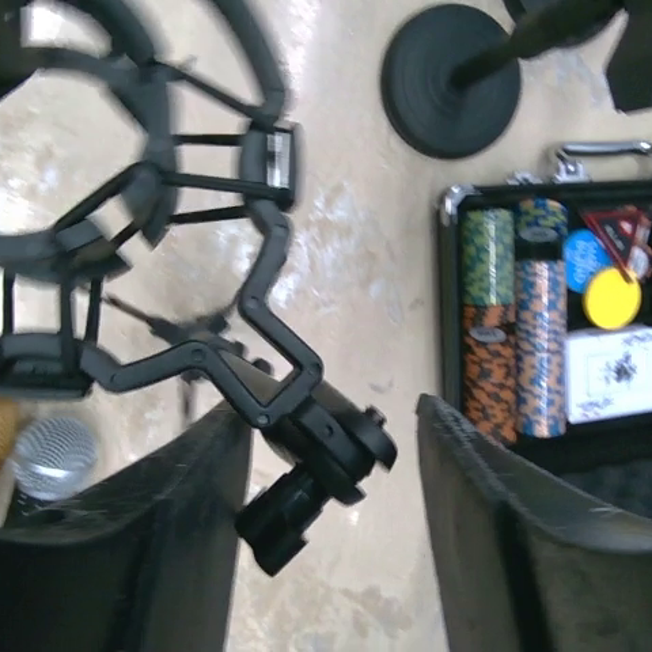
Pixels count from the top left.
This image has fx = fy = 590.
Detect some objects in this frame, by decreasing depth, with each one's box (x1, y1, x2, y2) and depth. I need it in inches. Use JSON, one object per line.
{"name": "yellow round dealer button", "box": [583, 268, 642, 330], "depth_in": 18.7}
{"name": "blue round button", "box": [564, 230, 613, 293], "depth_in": 18.6}
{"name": "poker chip", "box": [519, 227, 560, 243], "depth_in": 17.6}
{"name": "poker chip", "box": [462, 306, 518, 443], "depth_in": 17.3}
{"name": "black round stand base", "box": [380, 4, 520, 159], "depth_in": 16.9}
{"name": "poker chip", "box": [459, 209, 515, 306], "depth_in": 16.5}
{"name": "silver mesh microphone", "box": [5, 416, 98, 524], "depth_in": 14.5}

